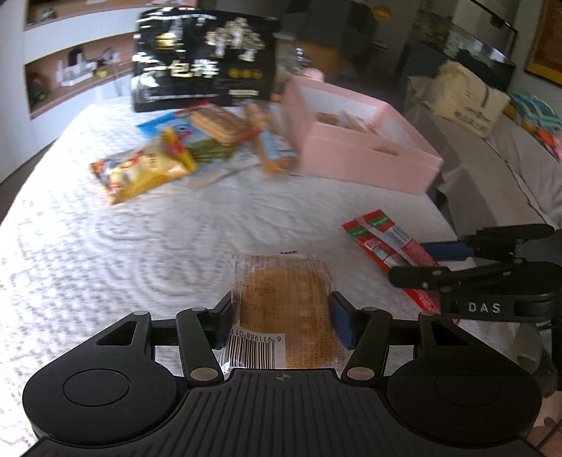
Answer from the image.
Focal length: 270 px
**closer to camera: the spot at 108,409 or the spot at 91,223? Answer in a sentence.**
Of the spot at 108,409 and the spot at 91,223, the one in front from the camera's view is the spot at 108,409.

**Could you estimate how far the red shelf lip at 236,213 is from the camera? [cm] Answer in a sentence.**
I don't see the red shelf lip anywhere in the frame.

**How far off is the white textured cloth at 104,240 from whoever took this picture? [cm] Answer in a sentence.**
The distance from the camera to the white textured cloth at 104,240 is 18.4 centimeters.

